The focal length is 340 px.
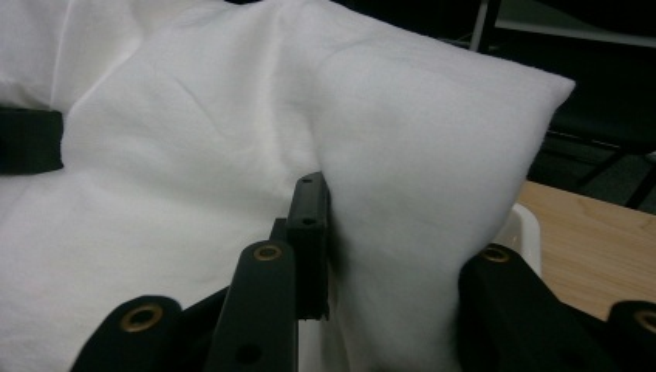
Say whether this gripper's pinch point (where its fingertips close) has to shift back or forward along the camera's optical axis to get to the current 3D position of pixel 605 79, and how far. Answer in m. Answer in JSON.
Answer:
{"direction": "forward", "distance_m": 0.715}

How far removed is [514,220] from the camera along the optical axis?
230mm

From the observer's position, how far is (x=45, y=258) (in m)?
0.113

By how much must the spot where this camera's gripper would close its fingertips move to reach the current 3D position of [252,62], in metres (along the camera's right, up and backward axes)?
(-0.035, 0.049, -0.004)

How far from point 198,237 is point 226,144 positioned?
34 millimetres

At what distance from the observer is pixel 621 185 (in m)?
1.122

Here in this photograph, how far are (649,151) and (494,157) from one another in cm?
88.0

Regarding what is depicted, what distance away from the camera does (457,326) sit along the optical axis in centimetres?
7.2

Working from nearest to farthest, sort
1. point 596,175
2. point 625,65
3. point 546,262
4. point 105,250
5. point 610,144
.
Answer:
1. point 105,250
2. point 546,262
3. point 610,144
4. point 625,65
5. point 596,175

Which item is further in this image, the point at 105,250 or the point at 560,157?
the point at 560,157

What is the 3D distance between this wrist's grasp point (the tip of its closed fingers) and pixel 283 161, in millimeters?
28

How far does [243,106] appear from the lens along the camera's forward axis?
0.118 m

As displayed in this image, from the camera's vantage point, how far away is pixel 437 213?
68mm

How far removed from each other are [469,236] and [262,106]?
0.081 metres

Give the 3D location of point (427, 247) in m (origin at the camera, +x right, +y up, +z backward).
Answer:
(0.021, -0.013, -0.071)

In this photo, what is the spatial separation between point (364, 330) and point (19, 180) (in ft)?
0.474

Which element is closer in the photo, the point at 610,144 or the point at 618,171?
the point at 610,144

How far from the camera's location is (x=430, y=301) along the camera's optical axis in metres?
0.072

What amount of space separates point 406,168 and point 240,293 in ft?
0.134

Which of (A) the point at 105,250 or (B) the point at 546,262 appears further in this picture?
(B) the point at 546,262

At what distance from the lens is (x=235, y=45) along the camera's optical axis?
0.390 ft

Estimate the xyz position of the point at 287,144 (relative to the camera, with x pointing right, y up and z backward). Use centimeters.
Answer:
(-1.4, 1.4, -11.5)

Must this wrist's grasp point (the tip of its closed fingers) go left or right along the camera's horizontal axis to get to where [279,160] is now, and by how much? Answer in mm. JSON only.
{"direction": "left", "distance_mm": 25}

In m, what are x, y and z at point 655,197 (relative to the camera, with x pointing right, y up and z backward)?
(0.827, -0.030, -0.844)

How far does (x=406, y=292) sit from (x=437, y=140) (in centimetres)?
3.4

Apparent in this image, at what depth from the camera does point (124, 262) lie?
0.376 ft

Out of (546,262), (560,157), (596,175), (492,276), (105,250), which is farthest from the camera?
(560,157)
